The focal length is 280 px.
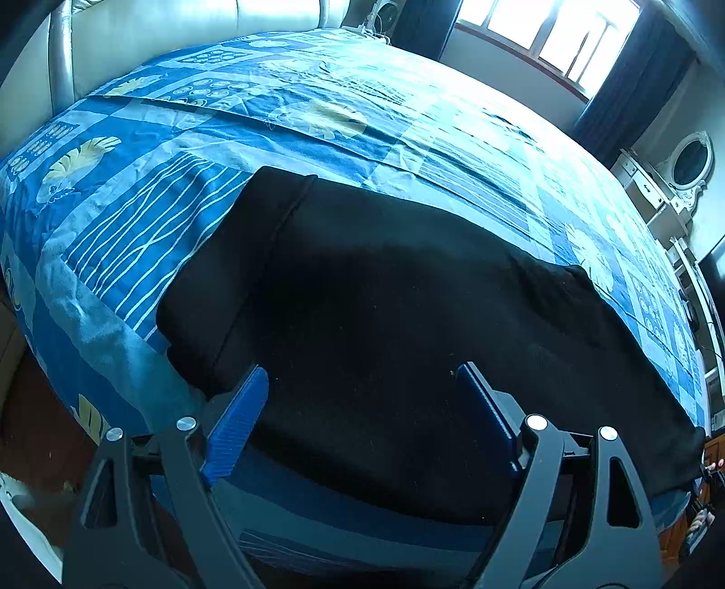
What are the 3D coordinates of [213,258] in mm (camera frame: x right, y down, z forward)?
(-81, -18, 136)

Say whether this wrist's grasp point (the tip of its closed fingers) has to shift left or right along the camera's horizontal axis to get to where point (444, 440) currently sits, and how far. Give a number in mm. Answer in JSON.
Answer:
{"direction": "right", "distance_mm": 39}

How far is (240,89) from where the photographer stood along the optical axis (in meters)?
0.339

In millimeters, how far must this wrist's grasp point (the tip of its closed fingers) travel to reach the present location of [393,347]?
18

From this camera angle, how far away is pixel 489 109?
62.1cm

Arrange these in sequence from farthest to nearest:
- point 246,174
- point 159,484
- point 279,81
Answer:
point 279,81
point 246,174
point 159,484

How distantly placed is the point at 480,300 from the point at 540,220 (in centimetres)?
24.7

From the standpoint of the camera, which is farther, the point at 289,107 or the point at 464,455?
the point at 289,107

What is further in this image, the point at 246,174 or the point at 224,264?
the point at 246,174

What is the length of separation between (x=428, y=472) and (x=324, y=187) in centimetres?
18.5

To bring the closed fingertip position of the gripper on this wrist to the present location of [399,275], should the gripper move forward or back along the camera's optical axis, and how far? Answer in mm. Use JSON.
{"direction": "forward", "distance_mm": 25}

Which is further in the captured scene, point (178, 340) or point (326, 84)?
point (326, 84)

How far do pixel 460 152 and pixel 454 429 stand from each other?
375 mm

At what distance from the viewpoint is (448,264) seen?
17.0 cm

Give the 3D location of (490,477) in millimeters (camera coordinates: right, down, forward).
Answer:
(65, 94, 108)

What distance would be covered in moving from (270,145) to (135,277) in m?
0.196

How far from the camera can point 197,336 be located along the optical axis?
11.1 centimetres

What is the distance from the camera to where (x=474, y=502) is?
0.101 metres

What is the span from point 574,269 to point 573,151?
3.363 feet

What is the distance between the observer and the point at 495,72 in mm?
1919

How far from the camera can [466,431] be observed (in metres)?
0.119

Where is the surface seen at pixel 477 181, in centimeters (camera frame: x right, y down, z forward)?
(14.8, -14.1, 31.7)

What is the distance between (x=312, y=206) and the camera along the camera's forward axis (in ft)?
0.562

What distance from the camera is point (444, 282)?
0.161 m

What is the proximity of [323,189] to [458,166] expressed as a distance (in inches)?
9.00

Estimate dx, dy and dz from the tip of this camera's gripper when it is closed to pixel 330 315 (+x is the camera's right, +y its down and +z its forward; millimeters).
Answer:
(-15, -23, 7)

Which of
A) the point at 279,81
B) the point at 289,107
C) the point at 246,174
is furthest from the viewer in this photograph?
the point at 279,81
